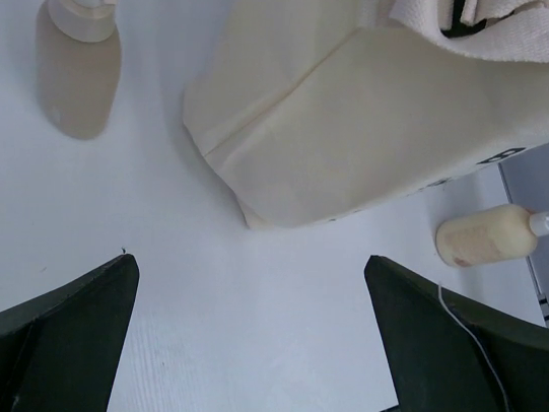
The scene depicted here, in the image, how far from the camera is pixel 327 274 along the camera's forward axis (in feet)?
1.680

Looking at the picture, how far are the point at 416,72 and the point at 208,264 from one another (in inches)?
11.62

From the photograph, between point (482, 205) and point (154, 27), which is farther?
point (482, 205)

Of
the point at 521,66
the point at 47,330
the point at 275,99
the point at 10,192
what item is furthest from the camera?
the point at 10,192

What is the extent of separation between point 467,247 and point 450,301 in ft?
1.766

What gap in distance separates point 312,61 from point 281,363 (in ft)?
1.069

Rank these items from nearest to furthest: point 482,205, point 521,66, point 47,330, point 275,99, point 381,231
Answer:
point 47,330, point 521,66, point 275,99, point 381,231, point 482,205

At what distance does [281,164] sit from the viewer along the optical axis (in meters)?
0.340

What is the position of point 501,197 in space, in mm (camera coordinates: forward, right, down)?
(758, 429, -16)

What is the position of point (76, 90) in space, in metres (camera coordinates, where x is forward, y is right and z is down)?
(0.331, -0.168, -0.098)

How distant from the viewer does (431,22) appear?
7.26 inches

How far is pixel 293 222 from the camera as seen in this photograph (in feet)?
1.281

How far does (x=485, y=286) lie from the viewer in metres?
0.660

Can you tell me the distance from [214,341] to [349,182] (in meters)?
0.231

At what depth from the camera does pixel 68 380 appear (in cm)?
9.2

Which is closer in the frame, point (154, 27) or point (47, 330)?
point (47, 330)

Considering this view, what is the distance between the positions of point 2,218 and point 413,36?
0.369m

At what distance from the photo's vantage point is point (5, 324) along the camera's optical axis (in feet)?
0.264

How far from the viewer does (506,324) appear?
86 mm

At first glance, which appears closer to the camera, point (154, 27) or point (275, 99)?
point (275, 99)

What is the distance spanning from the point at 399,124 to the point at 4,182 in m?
0.353

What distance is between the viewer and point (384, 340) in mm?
135

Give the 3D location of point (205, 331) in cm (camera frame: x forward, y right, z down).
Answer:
(41.5, -7.4, 13.4)
